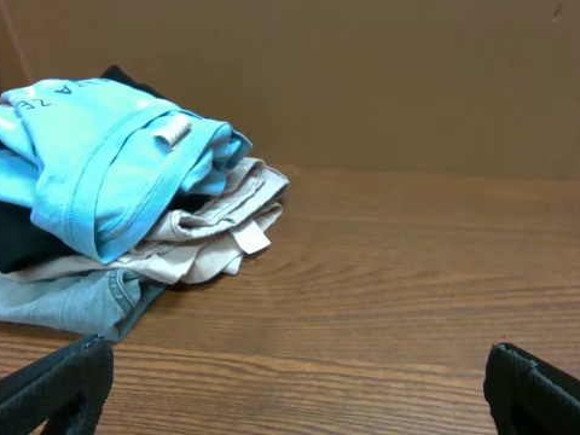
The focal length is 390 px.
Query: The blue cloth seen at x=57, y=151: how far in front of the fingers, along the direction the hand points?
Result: Around 8.5 inches.
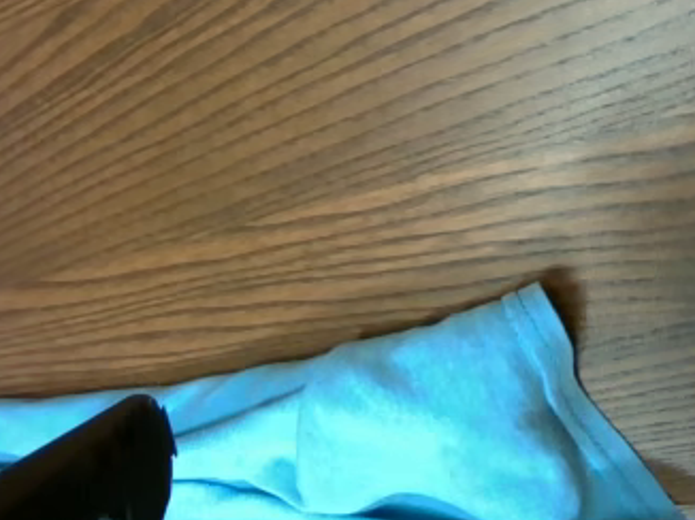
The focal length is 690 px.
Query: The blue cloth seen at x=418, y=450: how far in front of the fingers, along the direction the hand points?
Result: Around 4.7 inches.
